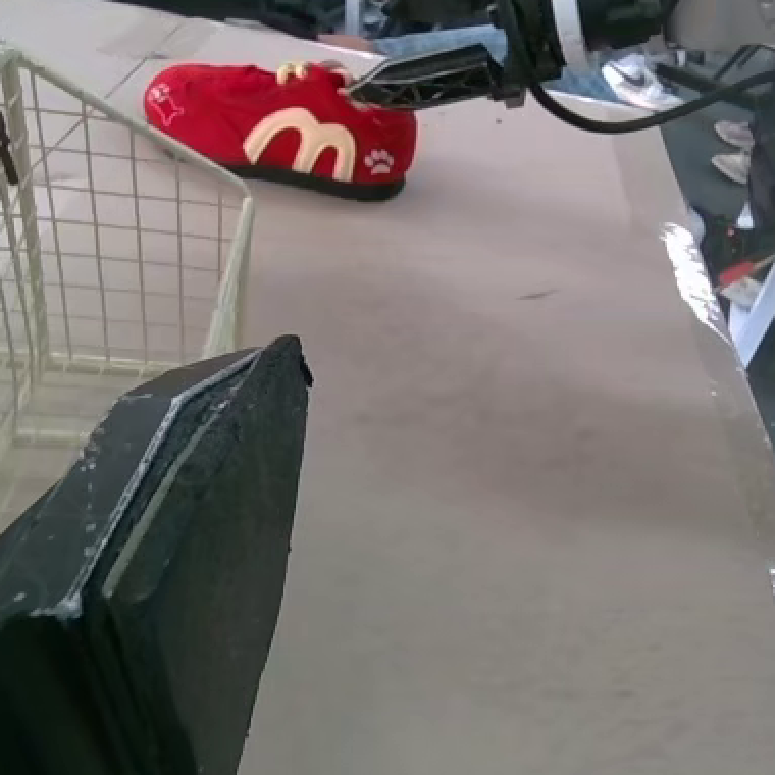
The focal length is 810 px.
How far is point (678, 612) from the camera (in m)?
0.28
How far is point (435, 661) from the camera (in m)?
0.25
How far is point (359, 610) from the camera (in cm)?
26.1
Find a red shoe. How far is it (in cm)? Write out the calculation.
Pixel: (278, 139)
Opposite edges: (146, 91), (414, 146)
Size in the image = √((414 - 146)² + (146 - 91)²) = 274 px
True size ≈ 15.8 cm
Depth = focal length · true size / size in the image = 810 · 15.8 / 274 = 46.7 cm
